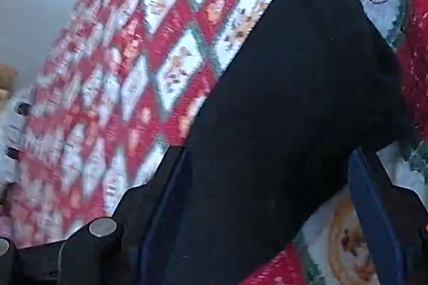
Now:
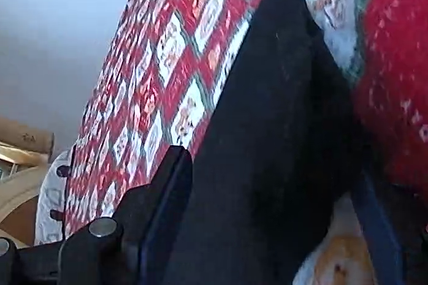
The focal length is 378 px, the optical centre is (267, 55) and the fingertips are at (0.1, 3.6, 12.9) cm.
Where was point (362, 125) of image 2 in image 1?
[399, 89]
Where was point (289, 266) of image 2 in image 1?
[298, 215]
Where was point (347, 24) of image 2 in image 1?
[389, 1]
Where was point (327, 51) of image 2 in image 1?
[368, 21]
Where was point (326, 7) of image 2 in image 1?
out of view
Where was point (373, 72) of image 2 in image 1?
[416, 45]
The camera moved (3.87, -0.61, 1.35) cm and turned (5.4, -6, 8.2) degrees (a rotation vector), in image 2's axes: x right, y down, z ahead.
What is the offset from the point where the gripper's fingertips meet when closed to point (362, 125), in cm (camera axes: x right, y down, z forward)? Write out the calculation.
In image 1: (399, 89)
Lens distortion: small
Corrected for the turn = (399, 89) rotated by (-5.4, 6, -8.2) degrees = (453, 104)
Parallax in x = 453 - 362 = 91 px
Pixels from centre = 453 - 267 = 186 px
Depth = (focal length * move right - pixels from centre * move ahead) / parallax = (378 * 3.87 - 186 * 1.35) / 91 = (1462.86 - 251.1) / 91 = 1211.76 / 91 = 13.3 cm
Right of the camera: about 3.5 cm
Down from the camera: about 2.6 cm
Offset = (right, down, depth) - fingertips = (3.5, 2.6, 13.3) - (0.1, 3.6, 12.9) = (3.4, -1.0, 0.4) cm
Would closing now pinch that exact spot? maybe
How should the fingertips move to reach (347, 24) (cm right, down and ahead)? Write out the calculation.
In image 1: (389, 1)
Lens distortion: small
Corrected for the turn = (389, 1) rotated by (-5.4, 6, -8.2) degrees = (426, 15)
Parallax in x = 426 - 347 = 79 px
Pixels from centre = 426 - 267 = 159 px
Depth = (focal length * move right - pixels from centre * move ahead) / parallax = (378 * 3.87 - 159 * 1.35) / 79 = (1462.86 - 214.65) / 79 = 1248.21 / 79 = 15.8 cm
Right of the camera = (x - centre x) * depth / focal length = (347 - 267) * 15.8 / 378 = 3.3 cm
Down from the camera = (y - centre y) * depth / focal length = (24 - 55) * 15.8 / 378 = -1.3 cm
Offset = (right, down, depth) - fingertips = (3.3, -1.3, 15.8) - (0.1, 3.6, 12.9) = (3.2, -4.9, 2.9) cm
Would closing now pinch that exact spot? no
